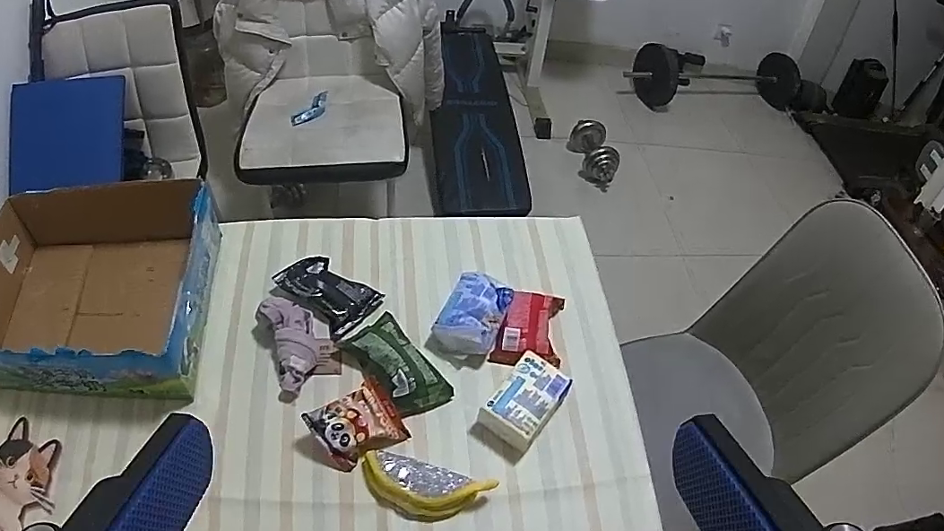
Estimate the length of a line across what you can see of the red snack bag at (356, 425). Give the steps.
Real size ~ 6.5 cm
Edges: (340, 396), (370, 449)
Size in the image = sqrt((370 - 340)**2 + (449 - 396)**2) = 61 px
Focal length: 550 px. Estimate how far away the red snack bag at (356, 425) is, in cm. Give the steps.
Distance = focal length * real size / size in the image = 550 * 6.5 / 61 = 58.6 cm
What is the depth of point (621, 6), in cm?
229.4
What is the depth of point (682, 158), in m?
2.118
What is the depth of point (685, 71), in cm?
250.8
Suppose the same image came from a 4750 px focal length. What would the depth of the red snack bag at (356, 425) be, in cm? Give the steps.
Distance = focal length * real size / size in the image = 4750 * 6.5 / 61 = 506.1 cm
